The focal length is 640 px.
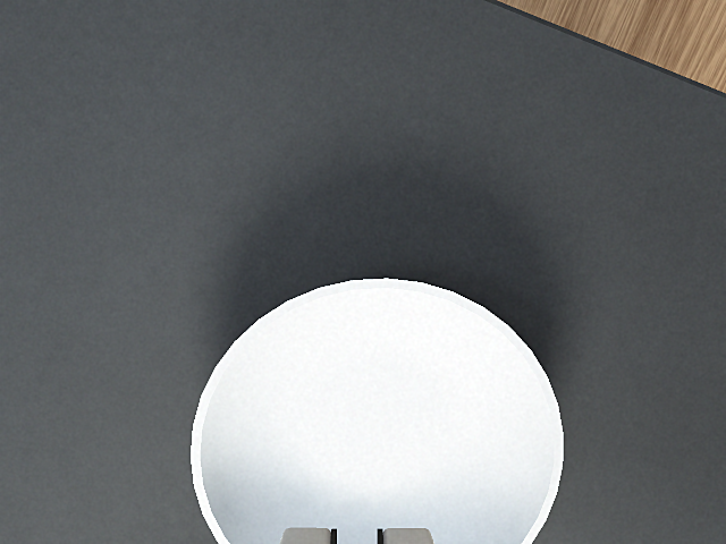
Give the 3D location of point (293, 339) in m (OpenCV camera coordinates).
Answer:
(-0.024, 0.023, 0.216)

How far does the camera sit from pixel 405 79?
8.34 inches

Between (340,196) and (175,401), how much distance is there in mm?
96

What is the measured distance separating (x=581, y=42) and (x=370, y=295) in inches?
4.29

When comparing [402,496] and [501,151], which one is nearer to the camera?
[501,151]

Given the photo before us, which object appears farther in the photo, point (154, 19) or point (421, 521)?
point (421, 521)

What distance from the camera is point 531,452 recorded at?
0.218m

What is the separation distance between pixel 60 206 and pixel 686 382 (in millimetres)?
233

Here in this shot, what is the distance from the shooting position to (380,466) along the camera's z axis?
236 mm

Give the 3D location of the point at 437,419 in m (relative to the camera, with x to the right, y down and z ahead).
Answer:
(0.027, 0.054, 0.233)

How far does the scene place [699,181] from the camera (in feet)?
0.727

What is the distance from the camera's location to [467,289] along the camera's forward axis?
0.227 m

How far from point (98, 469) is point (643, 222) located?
0.217 m

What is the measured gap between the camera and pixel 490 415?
0.227 metres

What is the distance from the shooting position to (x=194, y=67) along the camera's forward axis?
20.9 centimetres

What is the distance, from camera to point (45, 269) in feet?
0.726
